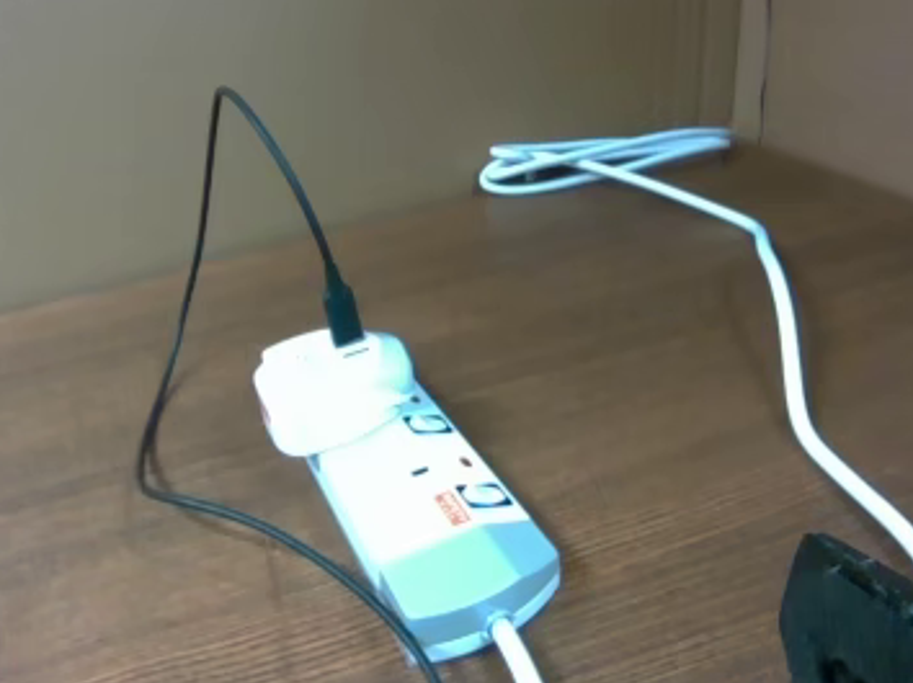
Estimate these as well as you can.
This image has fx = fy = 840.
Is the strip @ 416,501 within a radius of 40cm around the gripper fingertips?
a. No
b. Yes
b. Yes
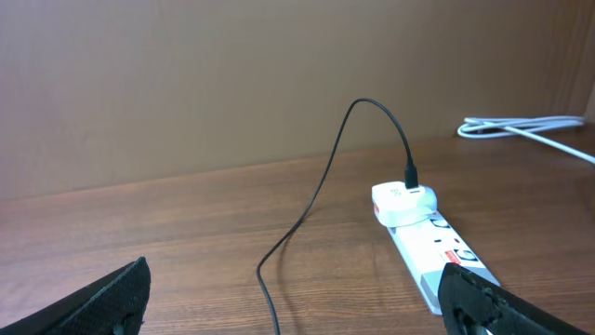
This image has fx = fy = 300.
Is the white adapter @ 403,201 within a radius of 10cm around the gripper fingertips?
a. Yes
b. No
b. No
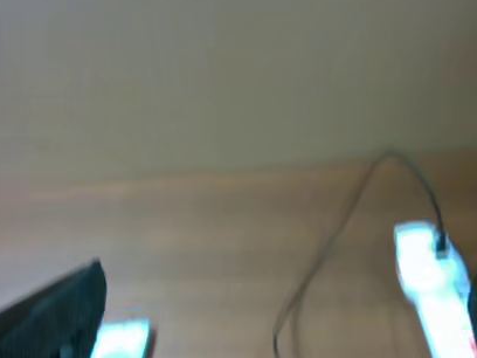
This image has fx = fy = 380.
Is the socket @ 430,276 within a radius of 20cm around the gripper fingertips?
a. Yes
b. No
b. No
